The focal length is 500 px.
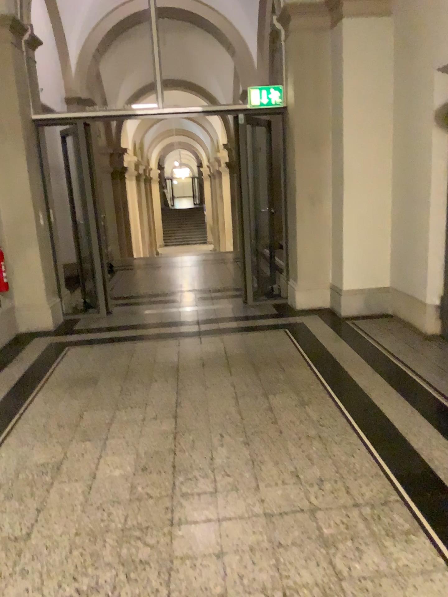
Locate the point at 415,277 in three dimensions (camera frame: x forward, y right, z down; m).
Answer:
(4.43, 1.70, -0.17)

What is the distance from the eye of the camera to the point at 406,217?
4477mm

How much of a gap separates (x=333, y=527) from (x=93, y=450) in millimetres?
1368

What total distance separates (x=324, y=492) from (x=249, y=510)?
14.3 inches

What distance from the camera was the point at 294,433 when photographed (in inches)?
110

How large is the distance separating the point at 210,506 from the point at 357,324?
2980 mm

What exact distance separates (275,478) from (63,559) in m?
1.00

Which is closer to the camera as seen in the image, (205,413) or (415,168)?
(205,413)

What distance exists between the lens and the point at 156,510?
2.19 metres

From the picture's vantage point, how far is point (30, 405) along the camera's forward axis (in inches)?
133

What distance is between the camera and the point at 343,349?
13.5 ft

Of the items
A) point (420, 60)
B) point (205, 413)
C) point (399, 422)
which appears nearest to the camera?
point (399, 422)

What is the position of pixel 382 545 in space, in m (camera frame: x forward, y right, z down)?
(1.91, 0.61, 0.96)

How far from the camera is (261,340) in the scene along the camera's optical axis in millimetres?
4523

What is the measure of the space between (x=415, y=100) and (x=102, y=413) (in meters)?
3.53

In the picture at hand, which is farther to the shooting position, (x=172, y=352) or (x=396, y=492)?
(x=172, y=352)

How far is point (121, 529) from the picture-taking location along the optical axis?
2082mm

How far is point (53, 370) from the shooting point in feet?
13.2

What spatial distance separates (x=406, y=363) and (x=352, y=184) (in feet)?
6.68

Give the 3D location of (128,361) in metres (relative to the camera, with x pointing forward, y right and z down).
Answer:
(4.14, -0.81, 0.54)

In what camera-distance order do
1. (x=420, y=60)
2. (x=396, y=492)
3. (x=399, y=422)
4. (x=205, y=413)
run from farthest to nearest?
1. (x=420, y=60)
2. (x=205, y=413)
3. (x=399, y=422)
4. (x=396, y=492)

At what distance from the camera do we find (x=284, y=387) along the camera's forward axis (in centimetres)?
345
